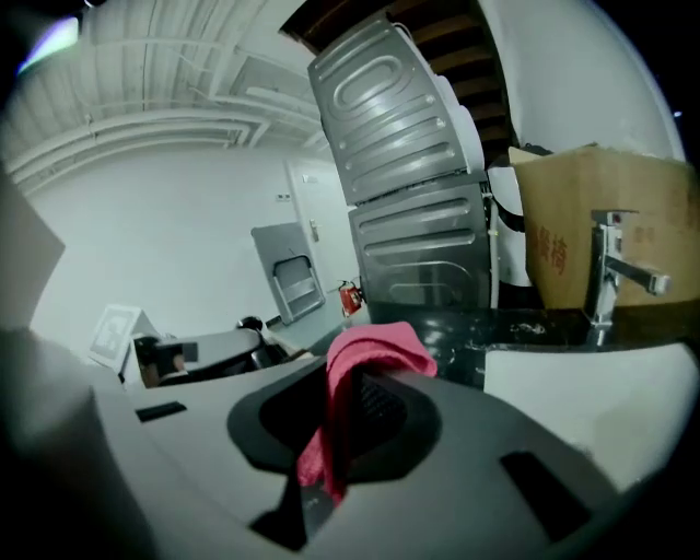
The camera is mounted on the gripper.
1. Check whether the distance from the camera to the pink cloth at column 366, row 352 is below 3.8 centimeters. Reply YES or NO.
NO
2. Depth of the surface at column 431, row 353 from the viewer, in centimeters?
21.0 centimeters
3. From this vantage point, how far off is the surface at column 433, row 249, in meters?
0.509 meters
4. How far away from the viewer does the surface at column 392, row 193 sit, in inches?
21.0 inches
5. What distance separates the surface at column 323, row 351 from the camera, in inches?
11.4 inches
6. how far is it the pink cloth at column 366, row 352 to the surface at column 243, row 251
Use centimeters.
193.0 centimeters
